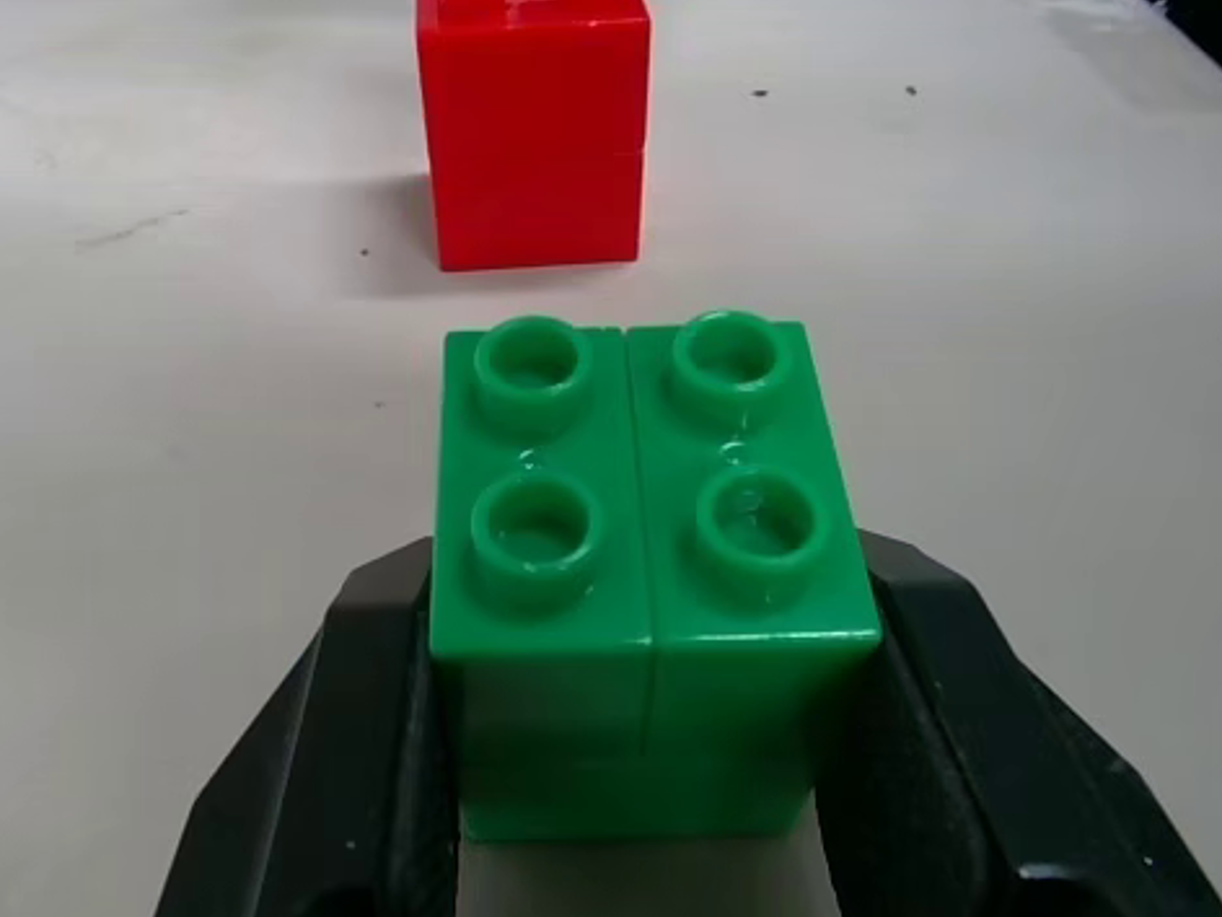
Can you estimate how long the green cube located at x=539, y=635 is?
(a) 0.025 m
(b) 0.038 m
(b)

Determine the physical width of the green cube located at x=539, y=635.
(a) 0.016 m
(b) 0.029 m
(a)

